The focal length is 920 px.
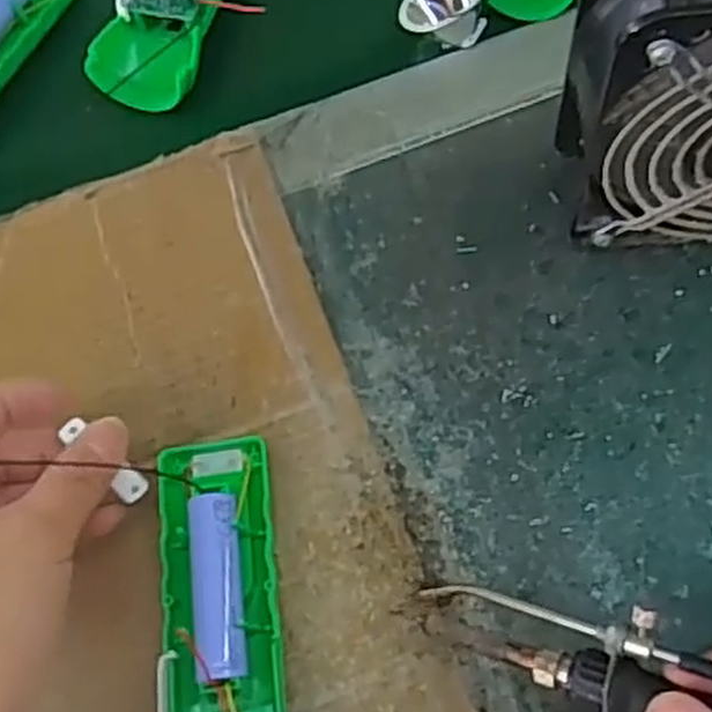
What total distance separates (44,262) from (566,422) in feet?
0.768

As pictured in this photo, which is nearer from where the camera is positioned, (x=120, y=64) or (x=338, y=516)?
(x=338, y=516)

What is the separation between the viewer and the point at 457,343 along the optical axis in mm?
384

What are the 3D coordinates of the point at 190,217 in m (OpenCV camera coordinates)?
(-0.074, -0.062, 0.412)

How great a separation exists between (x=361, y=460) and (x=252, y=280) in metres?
0.095

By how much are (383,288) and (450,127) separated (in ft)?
0.269

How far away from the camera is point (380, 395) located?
378 millimetres

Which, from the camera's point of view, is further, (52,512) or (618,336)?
(618,336)

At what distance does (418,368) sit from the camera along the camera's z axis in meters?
0.382

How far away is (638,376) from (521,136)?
11.9 cm

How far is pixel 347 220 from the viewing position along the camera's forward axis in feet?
1.333

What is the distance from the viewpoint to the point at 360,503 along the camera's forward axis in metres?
0.360

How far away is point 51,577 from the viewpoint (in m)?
0.283

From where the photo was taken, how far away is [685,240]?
0.382m

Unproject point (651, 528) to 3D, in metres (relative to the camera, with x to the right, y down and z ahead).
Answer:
(0.115, 0.067, 0.352)

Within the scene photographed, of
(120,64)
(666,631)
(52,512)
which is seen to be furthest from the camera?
(120,64)

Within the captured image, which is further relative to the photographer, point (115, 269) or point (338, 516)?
point (115, 269)

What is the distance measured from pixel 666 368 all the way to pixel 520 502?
0.082 m

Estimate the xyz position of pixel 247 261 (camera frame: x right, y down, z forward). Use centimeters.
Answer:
(-4.7, -4.2, 40.4)

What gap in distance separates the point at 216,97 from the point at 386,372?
55.0cm

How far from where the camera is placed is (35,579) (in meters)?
0.279

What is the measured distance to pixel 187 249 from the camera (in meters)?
0.408

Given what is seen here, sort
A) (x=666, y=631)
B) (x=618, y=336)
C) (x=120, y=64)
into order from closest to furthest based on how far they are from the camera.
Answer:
(x=666, y=631)
(x=618, y=336)
(x=120, y=64)
